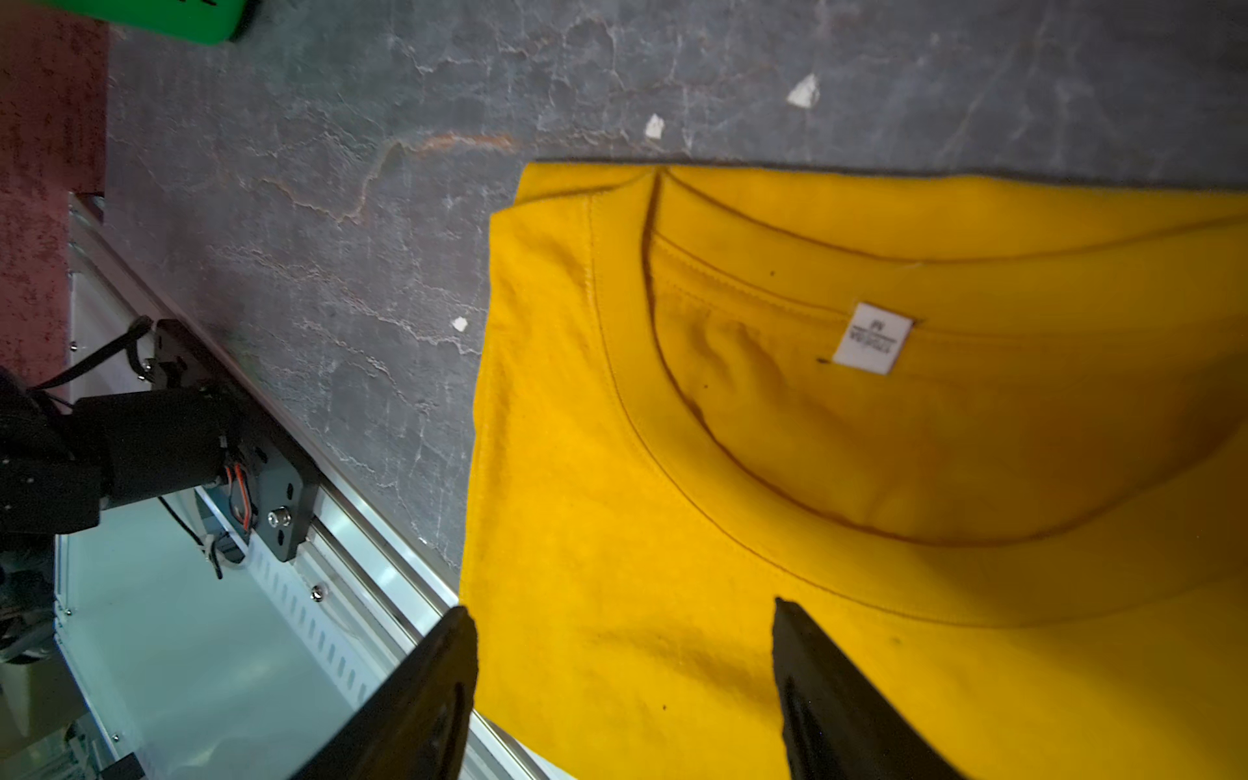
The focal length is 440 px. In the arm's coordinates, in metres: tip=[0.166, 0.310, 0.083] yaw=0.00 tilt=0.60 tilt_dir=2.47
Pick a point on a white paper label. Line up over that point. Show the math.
White paper label: at (877, 331)
Where the gripper would land: (704, 524)
Offset right in the picture ≈ 0.048 m
Offset up in the picture ≈ 0.061 m
Picture right, in the arm's axes = (cos(yaw), sin(yaw)) = (cos(0.00), sin(0.00)) = (1.000, 0.000)
Picture up, in the arm's axes = (-sin(yaw), cos(yaw)) = (0.000, 1.000)
Move = offset right * picture right + offset up * picture up = 0.048 * (1.000, 0.000) + 0.061 * (0.000, 1.000) = (0.048, 0.061) m
Target = tip + move = (0.166, 0.310) + (0.048, 0.061) = (0.214, 0.371) m
Length of the move = sqrt(0.048^2 + 0.061^2) = 0.078 m
Lined up before moving (within 0.02 m)? 0.078 >= 0.02, so no
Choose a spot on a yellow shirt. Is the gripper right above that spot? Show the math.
Yellow shirt: at (994, 507)
Where the gripper would land: (704, 524)
Offset right in the picture ≈ 0.077 m
Offset up in the picture ≈ 0.018 m
Picture right, in the arm's axes = (cos(yaw), sin(yaw)) = (cos(0.00), sin(0.00)) = (1.000, 0.000)
Picture up, in the arm's axes = (-sin(yaw), cos(yaw)) = (0.000, 1.000)
Move = offset right * picture right + offset up * picture up = 0.077 * (1.000, 0.000) + 0.018 * (0.000, 1.000) = (0.077, 0.018) m
Target = tip + move = (0.166, 0.310) + (0.077, 0.018) = (0.243, 0.328) m
Length of the move = sqrt(0.077^2 + 0.018^2) = 0.079 m
Lined up (within 0.02 m)? 0.079 >= 0.02, so no
